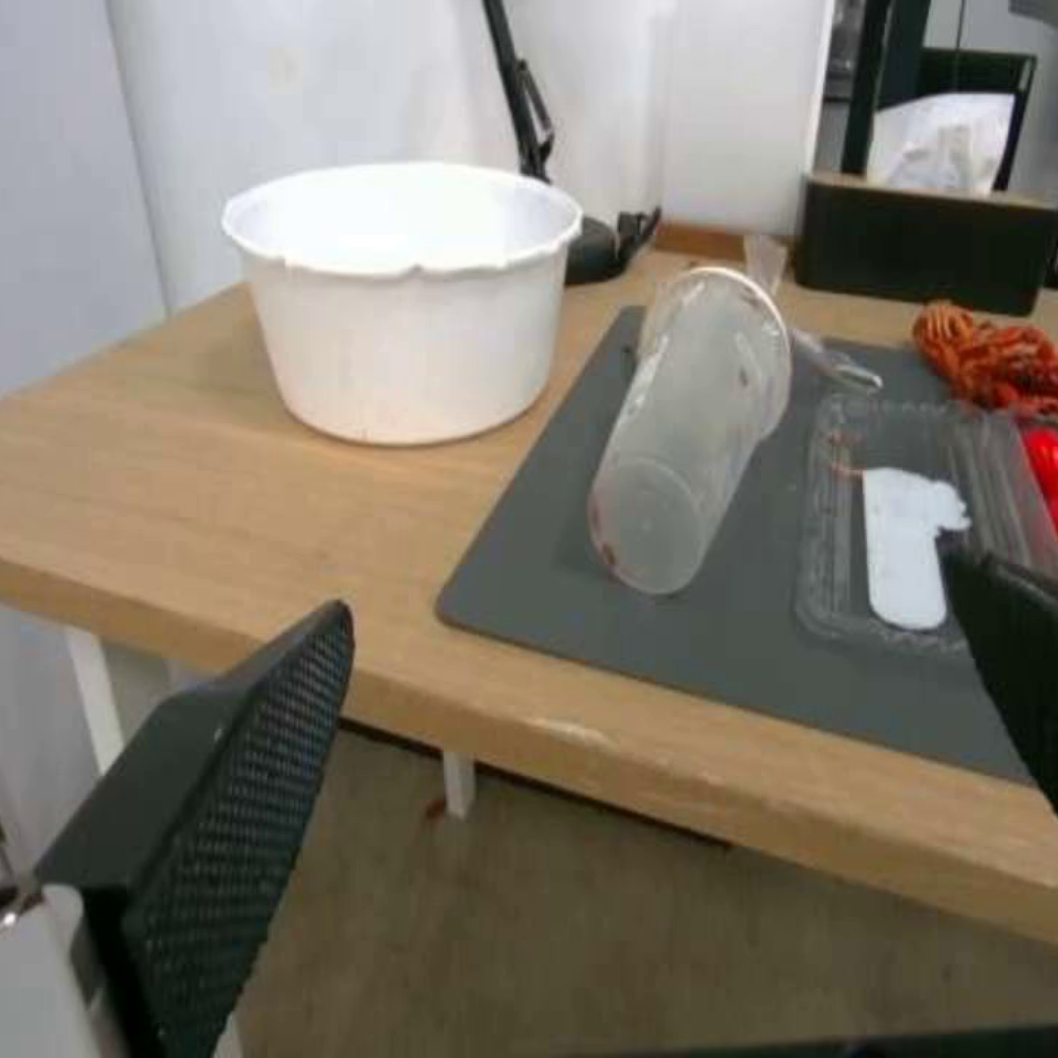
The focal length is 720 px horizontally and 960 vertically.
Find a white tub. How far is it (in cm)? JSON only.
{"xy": [406, 281], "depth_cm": 37.8}
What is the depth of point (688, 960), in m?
1.059
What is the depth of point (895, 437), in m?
0.449
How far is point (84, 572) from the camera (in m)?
0.337
